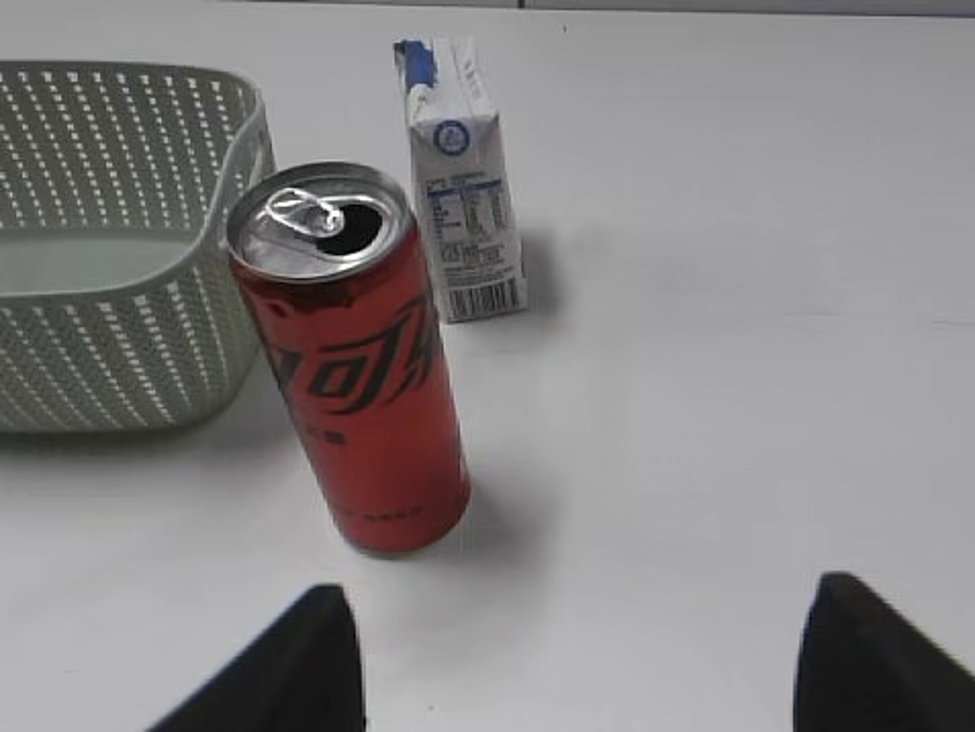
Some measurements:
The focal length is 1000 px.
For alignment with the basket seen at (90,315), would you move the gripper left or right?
left
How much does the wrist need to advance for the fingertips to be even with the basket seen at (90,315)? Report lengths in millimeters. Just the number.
245
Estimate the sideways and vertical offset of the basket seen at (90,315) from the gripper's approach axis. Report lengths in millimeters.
left 167, down 29
